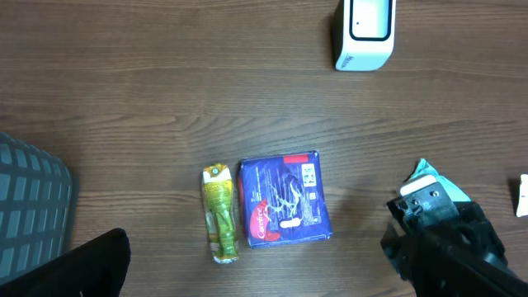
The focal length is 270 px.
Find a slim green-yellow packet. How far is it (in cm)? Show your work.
Position in the image: (217, 182)
Edge pixels: (215, 164), (224, 263)
Apparent size = √((224 - 215)² + (263 - 164)²) = 99 px
True size ≈ 13.7 cm
Distance from the camera = focal length · true size / apparent size = 270 · 13.7 / 99 = 37.4 cm
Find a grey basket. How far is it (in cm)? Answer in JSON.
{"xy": [39, 193], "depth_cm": 31.3}
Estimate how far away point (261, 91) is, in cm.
47.1
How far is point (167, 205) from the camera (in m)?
0.419
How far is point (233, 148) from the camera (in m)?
0.447
